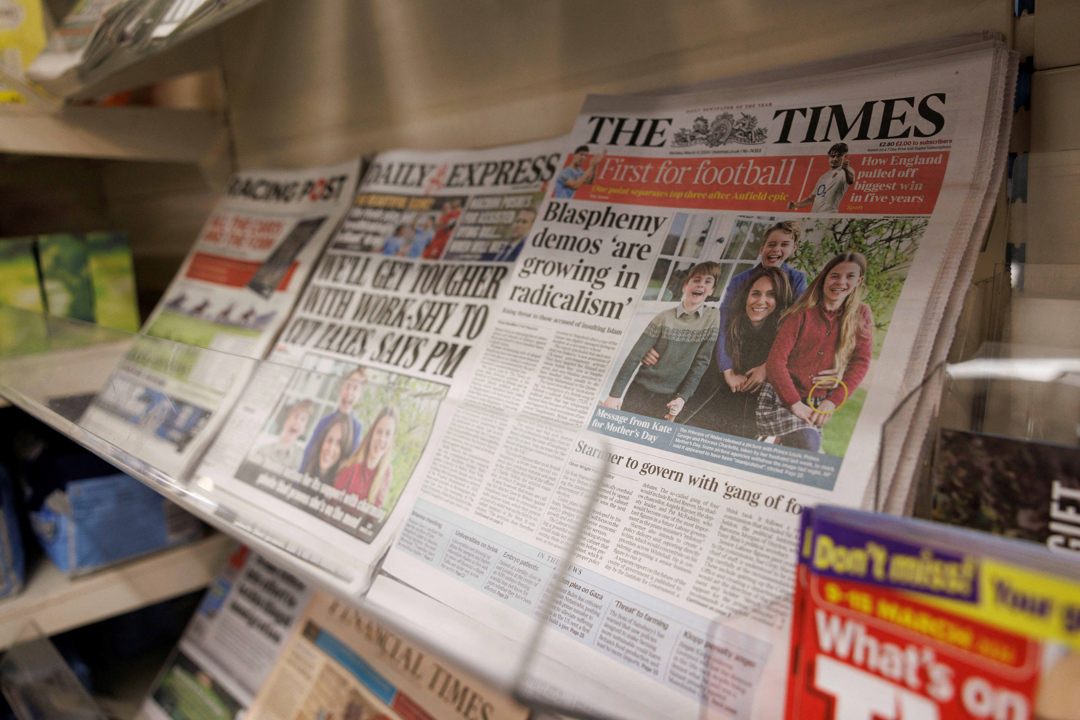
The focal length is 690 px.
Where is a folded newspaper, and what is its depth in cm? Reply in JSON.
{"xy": [383, 356], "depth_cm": 54.8}
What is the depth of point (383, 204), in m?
0.660
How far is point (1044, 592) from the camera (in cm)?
20.0
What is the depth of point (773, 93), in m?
0.441
